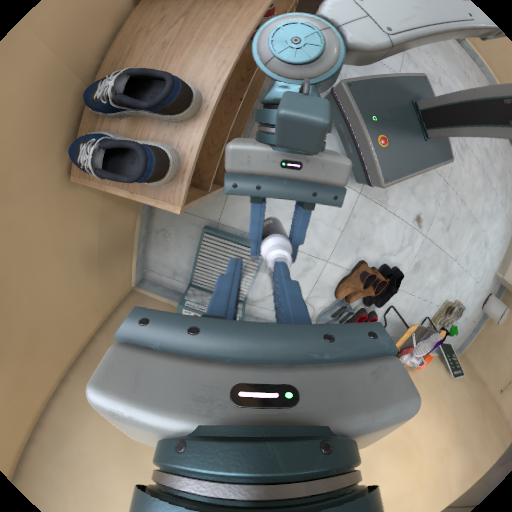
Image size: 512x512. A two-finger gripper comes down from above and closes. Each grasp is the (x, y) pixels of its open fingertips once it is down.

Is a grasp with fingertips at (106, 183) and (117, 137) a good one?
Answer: Yes

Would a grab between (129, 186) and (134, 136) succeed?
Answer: Yes

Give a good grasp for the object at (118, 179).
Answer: [[117, 185], [127, 134]]

